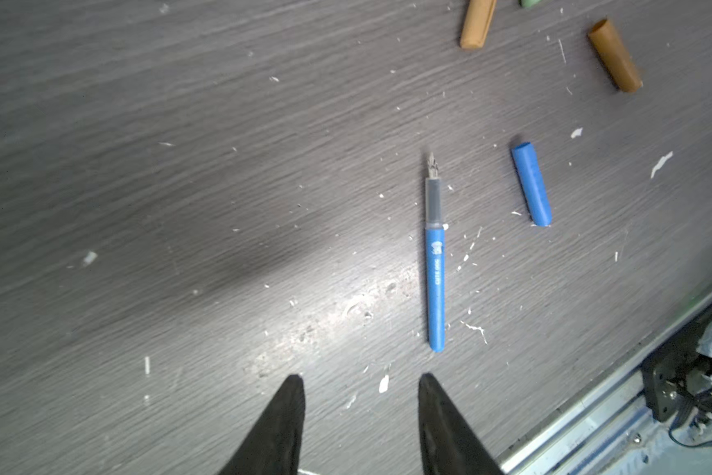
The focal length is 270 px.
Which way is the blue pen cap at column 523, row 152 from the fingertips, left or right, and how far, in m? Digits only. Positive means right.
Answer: 0.116
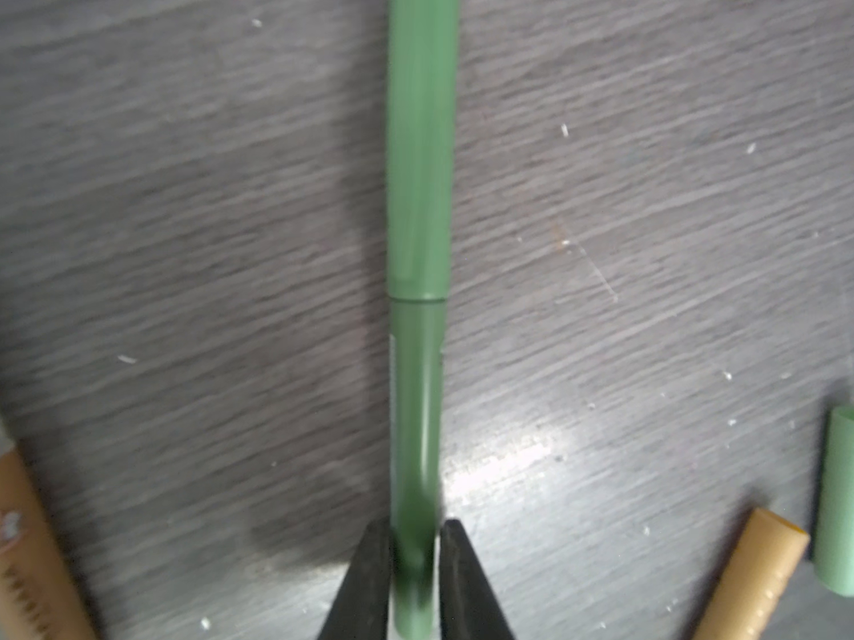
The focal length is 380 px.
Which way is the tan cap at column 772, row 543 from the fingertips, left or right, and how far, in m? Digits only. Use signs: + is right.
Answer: 0.109
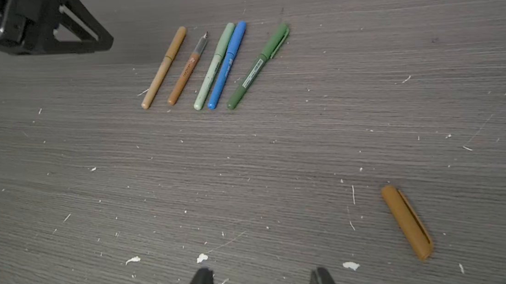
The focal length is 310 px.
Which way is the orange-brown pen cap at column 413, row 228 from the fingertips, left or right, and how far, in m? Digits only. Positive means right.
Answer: 0.124
